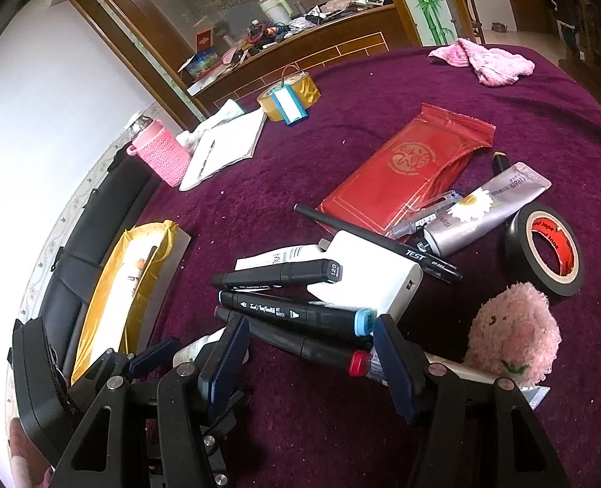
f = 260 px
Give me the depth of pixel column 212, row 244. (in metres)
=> Roughly 0.289 m from the viewpoint.
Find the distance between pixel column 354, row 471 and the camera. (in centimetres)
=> The camera is 9.7 cm from pixel column 354, row 471.
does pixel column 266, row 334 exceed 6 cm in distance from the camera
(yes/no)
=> yes
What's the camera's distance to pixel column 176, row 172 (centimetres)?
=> The depth is 46.3 cm.
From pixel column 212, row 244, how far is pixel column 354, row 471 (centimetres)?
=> roughly 26.6 cm
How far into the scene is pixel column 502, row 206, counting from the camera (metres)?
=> Estimated at 0.121 m.
